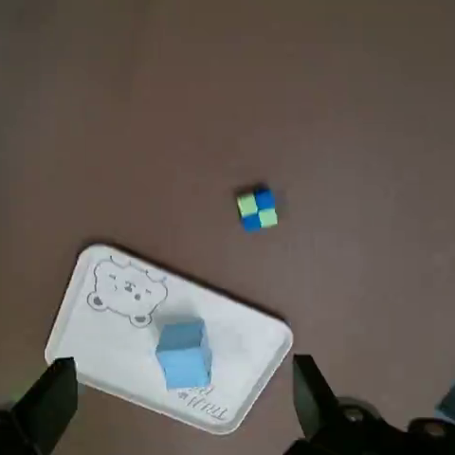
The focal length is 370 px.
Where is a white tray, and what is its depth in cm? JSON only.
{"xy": [106, 326], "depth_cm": 50.9}
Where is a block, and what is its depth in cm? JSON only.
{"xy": [184, 355], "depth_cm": 45.7}
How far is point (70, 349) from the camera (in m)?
0.522
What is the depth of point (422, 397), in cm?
53.7
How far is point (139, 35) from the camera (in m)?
0.393
